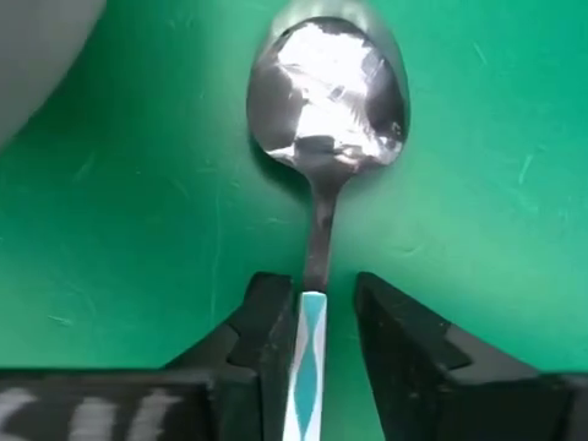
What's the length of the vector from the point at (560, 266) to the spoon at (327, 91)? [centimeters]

8.3

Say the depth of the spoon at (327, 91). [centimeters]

9.6

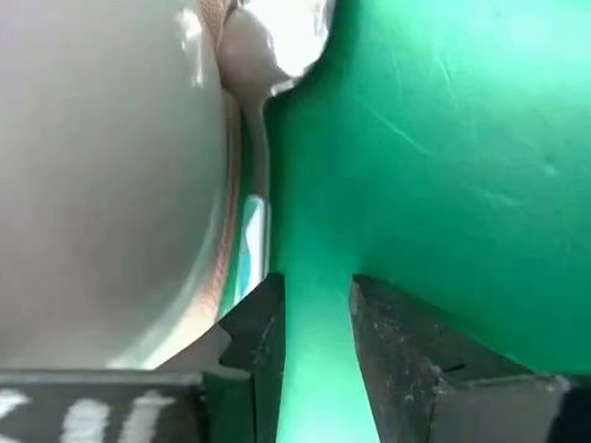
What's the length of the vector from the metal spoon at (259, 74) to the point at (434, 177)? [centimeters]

5.3

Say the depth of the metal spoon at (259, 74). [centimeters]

10.6

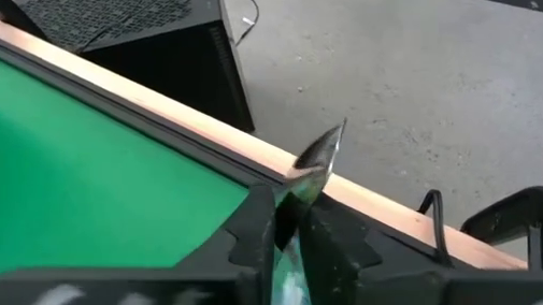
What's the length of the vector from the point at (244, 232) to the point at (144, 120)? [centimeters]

29.2

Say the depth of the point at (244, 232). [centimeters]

7.2

